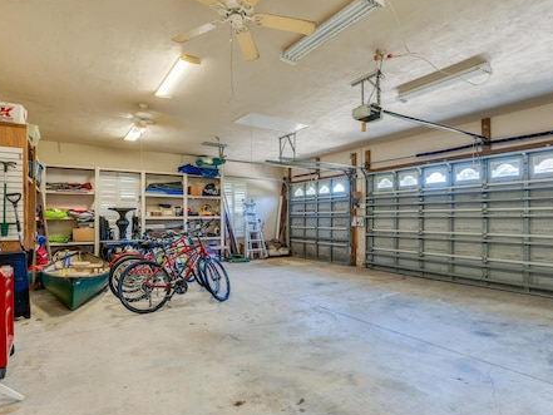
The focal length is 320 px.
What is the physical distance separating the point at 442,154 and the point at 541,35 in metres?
3.27

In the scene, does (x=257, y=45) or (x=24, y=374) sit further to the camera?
(x=257, y=45)

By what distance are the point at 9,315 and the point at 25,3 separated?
8.39 ft

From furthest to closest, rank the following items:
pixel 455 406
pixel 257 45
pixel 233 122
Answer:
1. pixel 233 122
2. pixel 257 45
3. pixel 455 406

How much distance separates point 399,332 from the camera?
3363 mm

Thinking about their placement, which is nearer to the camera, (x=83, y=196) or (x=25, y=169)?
(x=25, y=169)

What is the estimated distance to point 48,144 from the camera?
720cm

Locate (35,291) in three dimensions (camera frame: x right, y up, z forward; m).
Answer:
(-3.87, -1.35, 4.95)

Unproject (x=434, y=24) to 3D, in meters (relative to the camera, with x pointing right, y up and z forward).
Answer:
(1.47, 1.70, 3.05)

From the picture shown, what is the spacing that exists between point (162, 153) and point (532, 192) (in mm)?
8110

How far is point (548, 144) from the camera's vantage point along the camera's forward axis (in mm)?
5070

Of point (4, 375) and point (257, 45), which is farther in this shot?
point (257, 45)

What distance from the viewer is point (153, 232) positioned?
5475mm

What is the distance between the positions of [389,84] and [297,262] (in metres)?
5.41

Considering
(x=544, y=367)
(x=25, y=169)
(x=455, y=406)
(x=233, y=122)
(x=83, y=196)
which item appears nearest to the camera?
(x=455, y=406)

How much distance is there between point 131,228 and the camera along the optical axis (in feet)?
25.3

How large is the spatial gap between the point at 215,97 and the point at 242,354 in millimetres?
3574

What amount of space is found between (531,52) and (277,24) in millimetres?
2989

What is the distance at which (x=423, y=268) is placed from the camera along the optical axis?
6.62m

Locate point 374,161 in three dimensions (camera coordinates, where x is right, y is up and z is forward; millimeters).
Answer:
(2347, 1104, 7749)

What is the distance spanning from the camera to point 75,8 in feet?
8.95

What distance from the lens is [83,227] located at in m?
7.25

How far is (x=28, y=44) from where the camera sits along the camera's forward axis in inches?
127
